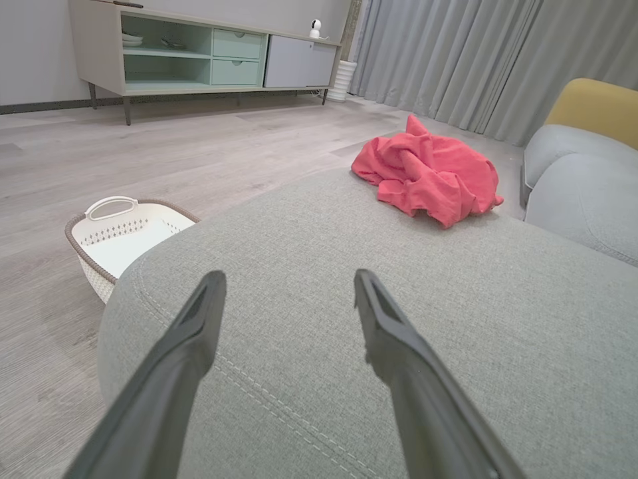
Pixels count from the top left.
* **the spot at (273, 167) depth (from camera):** 5 ft
* **camera range to the spot at (368, 44):** 12 ft
* **farther from camera (the spot at (399, 120) vs the spot at (338, 404)):** the spot at (399, 120)
* **measured depth of the spot at (556, 68):** 10 ft
* **estimated depth of the spot at (321, 250):** 1 ft
